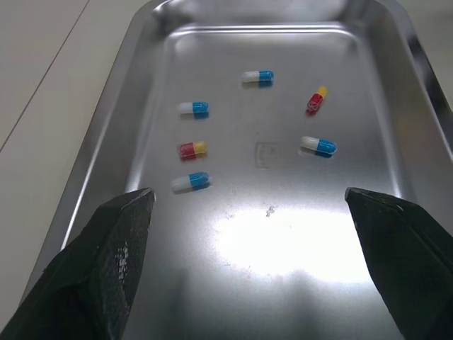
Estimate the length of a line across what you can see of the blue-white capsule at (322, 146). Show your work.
True span ≈ 2.2 cm
Opposite edges: (300, 141), (336, 149)
Span in the image = sqrt((336 - 300)^2 + (149 - 141)^2) = 37 px
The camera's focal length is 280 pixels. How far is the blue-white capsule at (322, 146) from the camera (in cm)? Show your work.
Depth = focal length * true span / span in the image = 280 * 2.2 / 37 = 16.6 cm
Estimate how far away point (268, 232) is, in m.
0.151
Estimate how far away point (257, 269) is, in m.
0.142
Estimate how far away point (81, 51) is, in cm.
24.9
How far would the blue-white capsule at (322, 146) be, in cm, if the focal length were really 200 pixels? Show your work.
Depth = focal length * true span / span in the image = 200 * 2.2 / 37 = 11.9 cm
